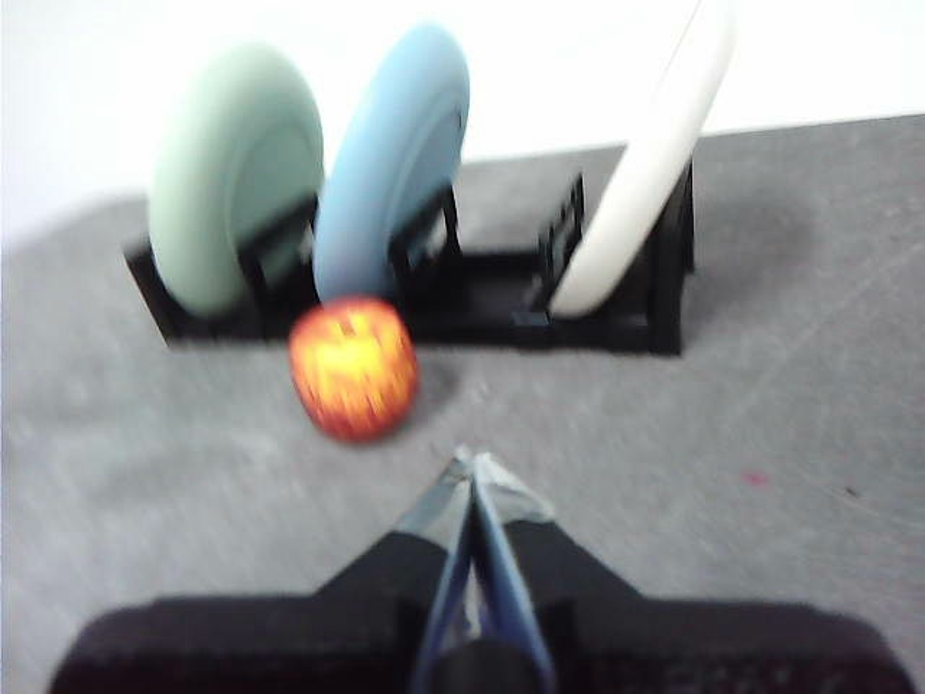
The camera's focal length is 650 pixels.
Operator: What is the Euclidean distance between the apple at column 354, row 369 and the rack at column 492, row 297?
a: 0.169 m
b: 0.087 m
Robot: a
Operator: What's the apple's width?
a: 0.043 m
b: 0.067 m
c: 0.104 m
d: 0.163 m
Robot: b
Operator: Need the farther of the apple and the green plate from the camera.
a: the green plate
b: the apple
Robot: a
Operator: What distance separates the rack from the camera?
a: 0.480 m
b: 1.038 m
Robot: a
